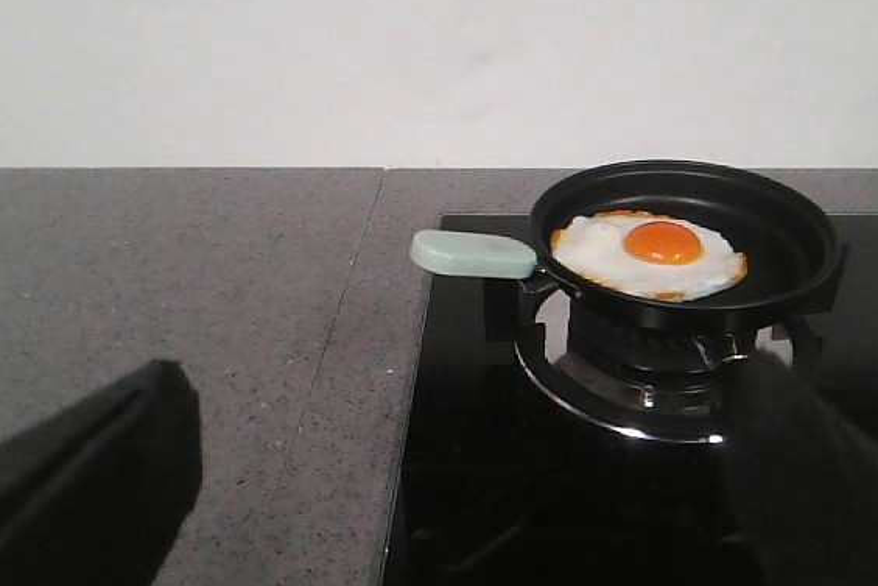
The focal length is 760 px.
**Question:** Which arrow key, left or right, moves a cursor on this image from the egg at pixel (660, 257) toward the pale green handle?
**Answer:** Left.

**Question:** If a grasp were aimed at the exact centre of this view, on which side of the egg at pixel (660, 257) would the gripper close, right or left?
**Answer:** Left.

